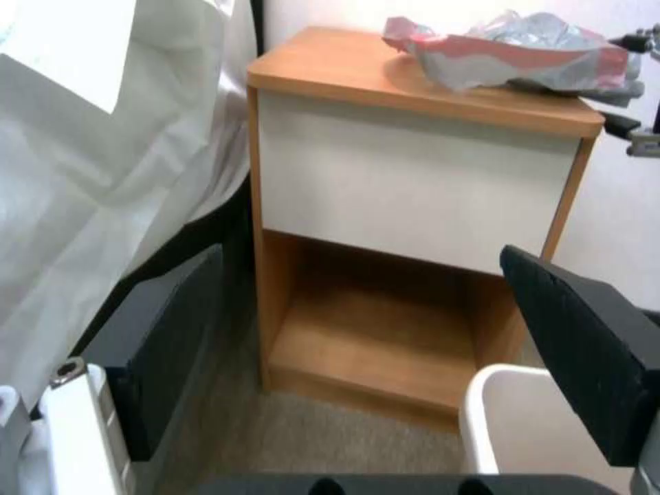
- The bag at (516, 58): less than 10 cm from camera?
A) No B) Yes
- A
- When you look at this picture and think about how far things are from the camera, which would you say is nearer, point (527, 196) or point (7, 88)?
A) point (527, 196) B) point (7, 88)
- B
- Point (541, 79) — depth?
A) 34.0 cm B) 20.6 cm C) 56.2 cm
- A
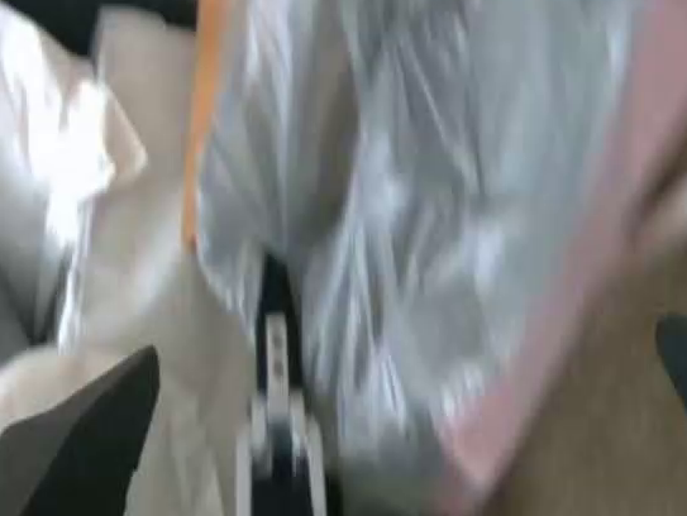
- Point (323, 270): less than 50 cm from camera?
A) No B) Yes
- B
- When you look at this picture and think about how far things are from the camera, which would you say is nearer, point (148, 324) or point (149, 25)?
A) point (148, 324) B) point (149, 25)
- A
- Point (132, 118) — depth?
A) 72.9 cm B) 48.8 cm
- A
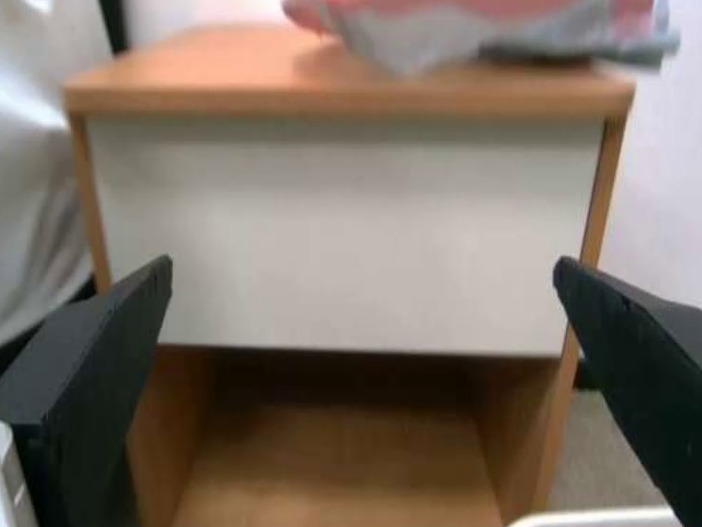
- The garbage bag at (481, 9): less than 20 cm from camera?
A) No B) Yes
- A
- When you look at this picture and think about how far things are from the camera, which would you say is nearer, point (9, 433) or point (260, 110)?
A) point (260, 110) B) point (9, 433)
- B
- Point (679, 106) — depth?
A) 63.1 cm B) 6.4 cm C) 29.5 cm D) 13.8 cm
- A
